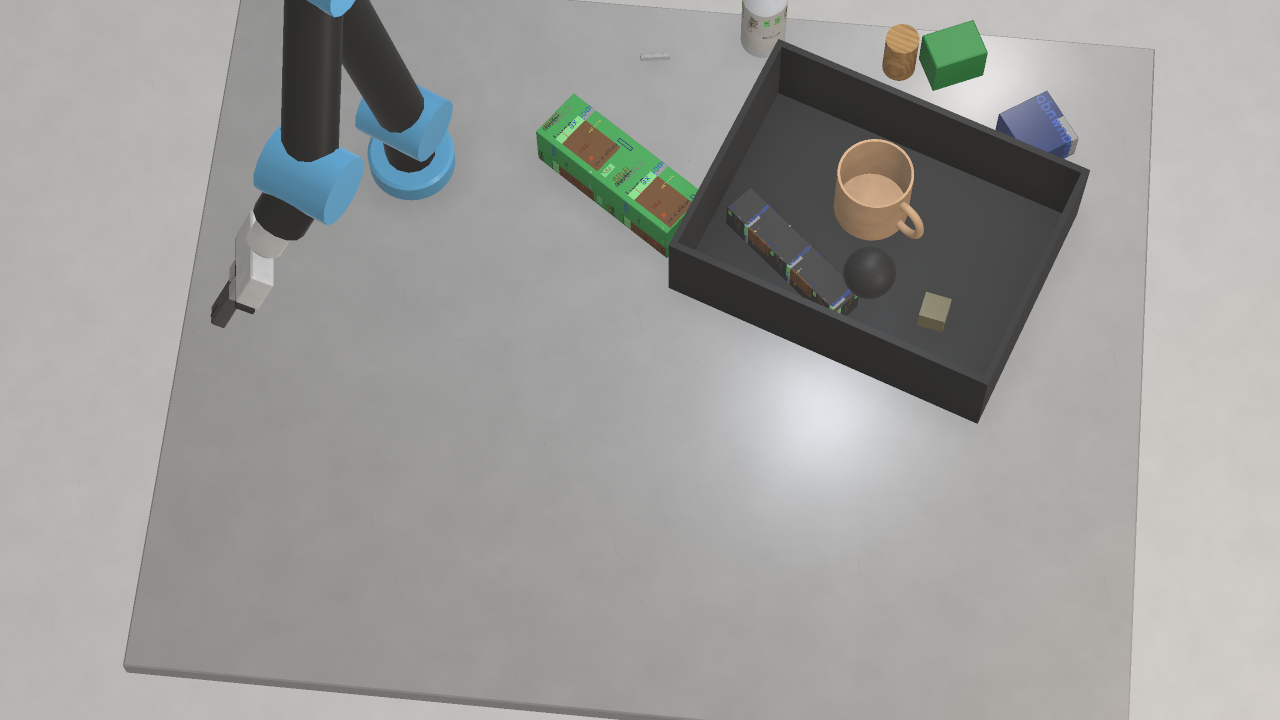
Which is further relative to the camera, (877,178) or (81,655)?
(81,655)

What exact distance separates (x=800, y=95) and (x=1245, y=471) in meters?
0.963

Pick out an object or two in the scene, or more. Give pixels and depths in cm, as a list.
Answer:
- block (934, 312): 341.9 cm
- cylinder (900, 52): 351.2 cm

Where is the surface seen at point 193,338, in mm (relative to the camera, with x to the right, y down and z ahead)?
(-529, -25, 3453)

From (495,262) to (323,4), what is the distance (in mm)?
635

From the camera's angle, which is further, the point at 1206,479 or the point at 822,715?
the point at 1206,479

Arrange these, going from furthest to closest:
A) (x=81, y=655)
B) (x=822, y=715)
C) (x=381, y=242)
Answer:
(x=81, y=655) → (x=381, y=242) → (x=822, y=715)

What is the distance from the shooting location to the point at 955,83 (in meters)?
3.570

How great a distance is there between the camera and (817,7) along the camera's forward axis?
4364 millimetres

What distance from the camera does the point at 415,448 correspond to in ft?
11.144

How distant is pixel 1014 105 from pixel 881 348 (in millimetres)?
413

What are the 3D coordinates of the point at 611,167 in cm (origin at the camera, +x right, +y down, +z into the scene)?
(-3.4, -22.8, 345.5)

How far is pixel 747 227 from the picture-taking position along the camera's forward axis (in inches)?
135.79

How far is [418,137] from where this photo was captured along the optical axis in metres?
3.382

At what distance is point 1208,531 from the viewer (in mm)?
4039

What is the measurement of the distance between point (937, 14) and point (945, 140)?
0.921 m

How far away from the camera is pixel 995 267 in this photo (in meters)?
3.475

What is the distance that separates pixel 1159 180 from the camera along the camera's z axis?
424.7cm
